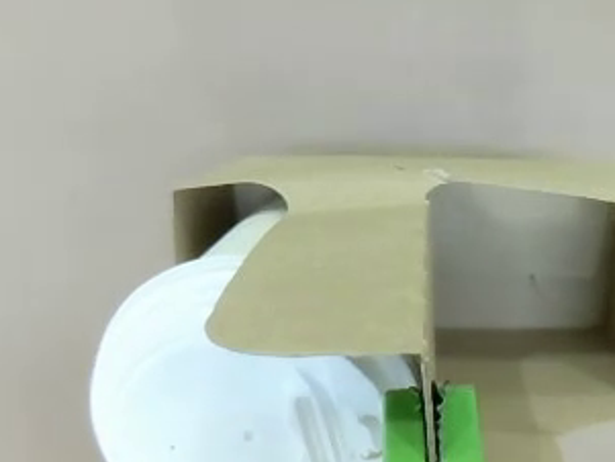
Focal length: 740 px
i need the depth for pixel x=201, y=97 464 mm
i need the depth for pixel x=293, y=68 455 mm
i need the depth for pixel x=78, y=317 494 mm
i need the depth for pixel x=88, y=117 474 mm
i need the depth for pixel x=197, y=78 463 mm
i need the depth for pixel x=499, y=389 403 mm
